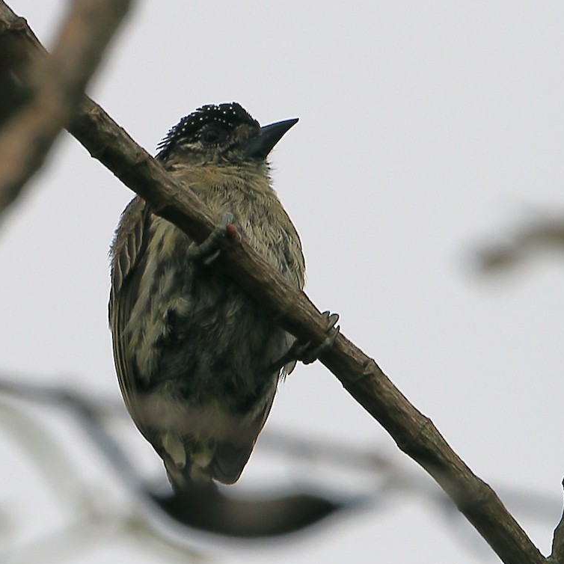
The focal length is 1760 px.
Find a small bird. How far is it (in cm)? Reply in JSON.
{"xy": [198, 307], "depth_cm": 36.6}
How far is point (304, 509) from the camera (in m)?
0.186
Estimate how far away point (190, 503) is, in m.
0.189
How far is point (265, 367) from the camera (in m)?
0.373
